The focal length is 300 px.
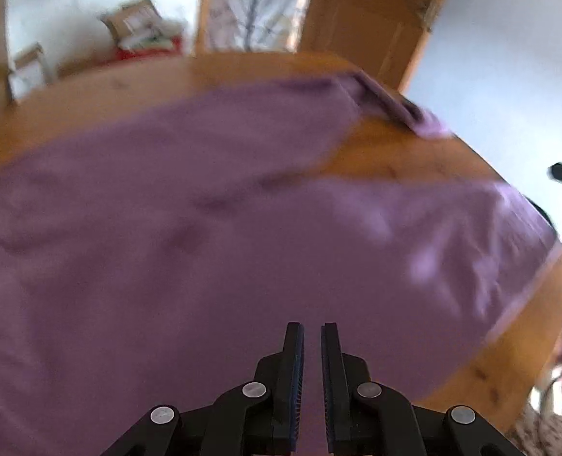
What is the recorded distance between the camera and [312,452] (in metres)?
0.122

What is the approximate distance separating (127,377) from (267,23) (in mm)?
2115

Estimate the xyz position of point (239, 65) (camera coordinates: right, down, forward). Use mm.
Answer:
(-81, -290, 473)

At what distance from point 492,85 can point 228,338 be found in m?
1.534

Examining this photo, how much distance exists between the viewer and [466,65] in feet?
3.642

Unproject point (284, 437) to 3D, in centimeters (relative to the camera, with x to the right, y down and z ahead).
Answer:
(0.0, 5.1, 6.0)

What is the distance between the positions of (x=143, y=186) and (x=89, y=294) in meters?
0.106

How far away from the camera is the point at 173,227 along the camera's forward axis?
0.203m

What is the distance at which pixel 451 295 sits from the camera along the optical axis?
0.200 metres

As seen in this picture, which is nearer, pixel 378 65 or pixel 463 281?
pixel 463 281

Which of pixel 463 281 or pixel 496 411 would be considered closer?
pixel 496 411

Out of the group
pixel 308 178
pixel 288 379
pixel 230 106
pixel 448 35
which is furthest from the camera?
pixel 448 35

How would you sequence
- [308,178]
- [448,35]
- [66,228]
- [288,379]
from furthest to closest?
[448,35]
[308,178]
[66,228]
[288,379]

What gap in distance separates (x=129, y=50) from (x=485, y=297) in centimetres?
135.2

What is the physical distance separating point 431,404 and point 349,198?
0.586 ft

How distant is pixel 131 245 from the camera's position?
0.182 m

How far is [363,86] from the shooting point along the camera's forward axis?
0.434 m

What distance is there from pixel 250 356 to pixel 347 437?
3.99 inches

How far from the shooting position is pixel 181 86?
382 mm

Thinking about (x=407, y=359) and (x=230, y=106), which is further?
(x=230, y=106)

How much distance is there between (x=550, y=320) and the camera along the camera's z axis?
0.208 metres

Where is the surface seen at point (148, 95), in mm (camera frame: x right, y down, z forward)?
(-184, -181, 352)

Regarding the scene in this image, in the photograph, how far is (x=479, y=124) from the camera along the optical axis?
1175 millimetres
